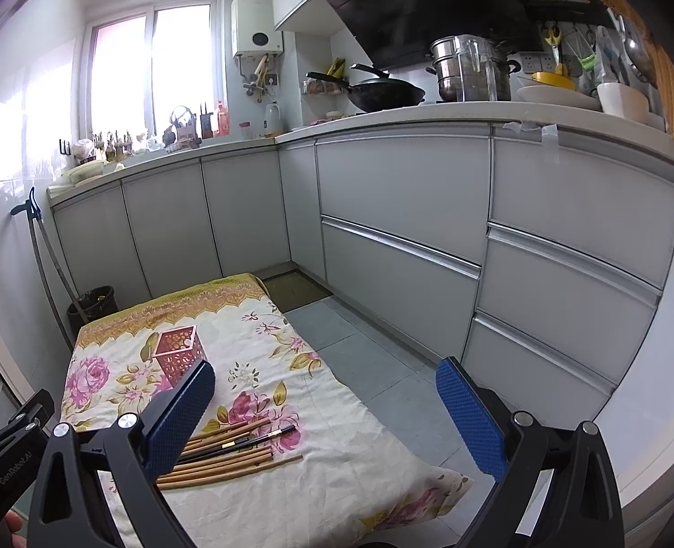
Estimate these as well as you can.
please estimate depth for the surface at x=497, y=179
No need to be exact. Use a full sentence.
In this image, the depth of the surface at x=497, y=179 is roughly 19 inches.
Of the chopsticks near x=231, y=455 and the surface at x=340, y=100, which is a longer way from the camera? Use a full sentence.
Between the chopsticks near x=231, y=455 and the surface at x=340, y=100, the one lying at greater depth is the surface at x=340, y=100.
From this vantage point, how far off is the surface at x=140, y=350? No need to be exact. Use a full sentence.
Seen from the camera, the surface at x=140, y=350 lies at a depth of 20 inches.
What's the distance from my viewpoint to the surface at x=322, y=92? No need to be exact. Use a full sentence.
By my estimate, the surface at x=322, y=92 is 58 inches from the camera.
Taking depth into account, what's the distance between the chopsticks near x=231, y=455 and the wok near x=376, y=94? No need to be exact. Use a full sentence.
The wok near x=376, y=94 lies at a distance from the chopsticks near x=231, y=455 of about 46 inches.
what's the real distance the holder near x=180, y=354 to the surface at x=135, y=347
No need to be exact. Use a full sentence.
Measured point to point, the holder near x=180, y=354 and the surface at x=135, y=347 are 11 inches apart.
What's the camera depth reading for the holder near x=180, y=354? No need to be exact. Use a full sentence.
The holder near x=180, y=354 appears at a camera distance of 15 inches.
